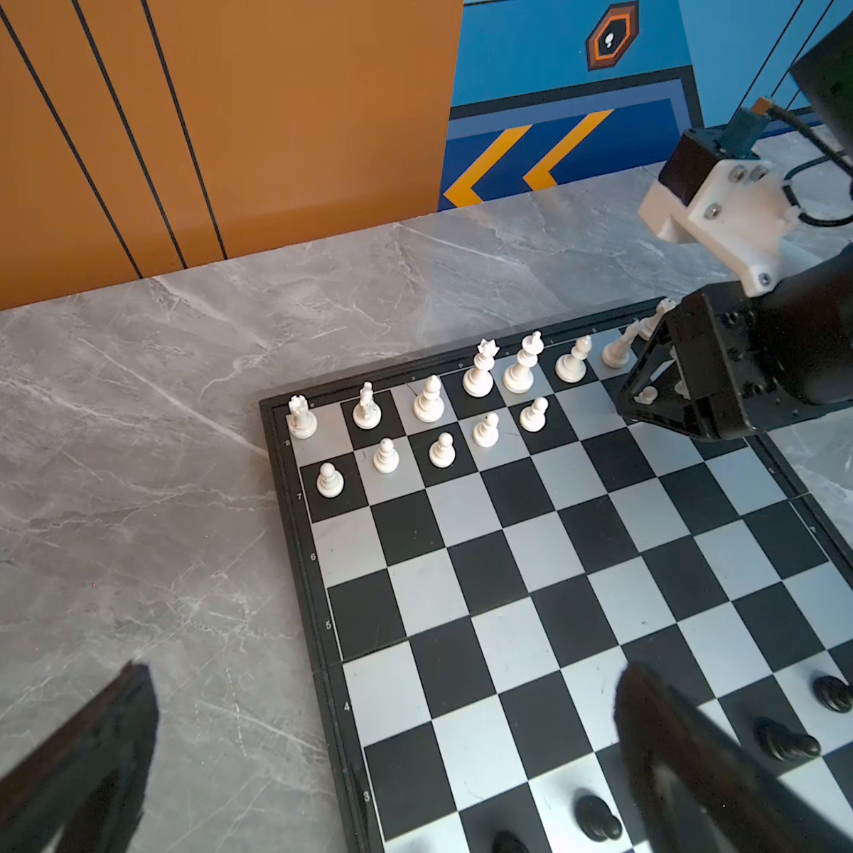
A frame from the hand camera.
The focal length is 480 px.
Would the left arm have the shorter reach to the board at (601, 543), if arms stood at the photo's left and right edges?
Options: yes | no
no
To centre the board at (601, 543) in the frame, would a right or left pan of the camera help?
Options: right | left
right
